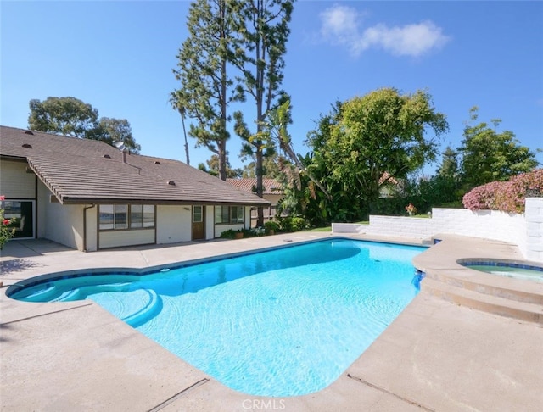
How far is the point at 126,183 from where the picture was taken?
13.1 m

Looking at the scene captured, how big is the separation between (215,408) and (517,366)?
10.6ft

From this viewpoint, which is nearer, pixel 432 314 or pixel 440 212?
pixel 432 314

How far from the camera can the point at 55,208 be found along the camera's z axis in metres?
12.9

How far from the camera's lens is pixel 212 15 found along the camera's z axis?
808 inches

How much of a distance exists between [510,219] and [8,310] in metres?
15.5

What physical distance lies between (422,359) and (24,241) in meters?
16.8

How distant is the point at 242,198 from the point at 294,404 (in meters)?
15.3

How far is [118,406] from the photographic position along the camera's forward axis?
242cm

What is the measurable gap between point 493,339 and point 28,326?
6632 millimetres

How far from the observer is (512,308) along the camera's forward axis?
14.1 ft

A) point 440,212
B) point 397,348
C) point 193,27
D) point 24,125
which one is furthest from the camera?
point 24,125

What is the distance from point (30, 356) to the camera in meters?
3.29

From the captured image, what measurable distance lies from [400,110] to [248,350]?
18.8 metres

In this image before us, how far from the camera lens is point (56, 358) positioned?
10.6ft

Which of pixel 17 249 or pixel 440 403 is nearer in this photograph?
pixel 440 403

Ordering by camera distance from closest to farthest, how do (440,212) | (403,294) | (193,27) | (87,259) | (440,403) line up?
(440,403), (403,294), (87,259), (440,212), (193,27)

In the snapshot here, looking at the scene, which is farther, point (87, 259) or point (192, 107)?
point (192, 107)

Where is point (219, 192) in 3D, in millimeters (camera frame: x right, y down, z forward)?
(-3283, -827, 17031)

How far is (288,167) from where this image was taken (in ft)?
68.6

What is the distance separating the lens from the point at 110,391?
2633mm

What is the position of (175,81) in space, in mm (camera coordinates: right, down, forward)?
(-8883, -11465, 24969)

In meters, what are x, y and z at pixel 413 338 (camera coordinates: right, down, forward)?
(1.90, 1.77, 3.62)
